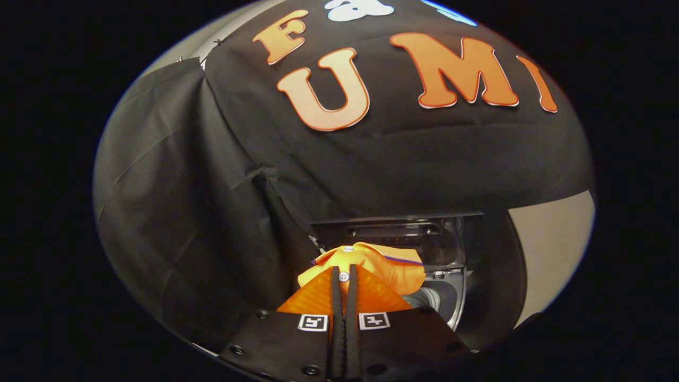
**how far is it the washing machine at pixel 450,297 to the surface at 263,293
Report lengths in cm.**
81.0 cm

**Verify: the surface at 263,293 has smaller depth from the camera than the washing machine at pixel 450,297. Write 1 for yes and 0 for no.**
0

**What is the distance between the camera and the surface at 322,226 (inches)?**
15.1 in

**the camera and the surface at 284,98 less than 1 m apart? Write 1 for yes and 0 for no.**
1

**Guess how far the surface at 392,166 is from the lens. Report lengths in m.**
0.591 m

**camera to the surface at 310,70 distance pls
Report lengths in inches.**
16.4 in

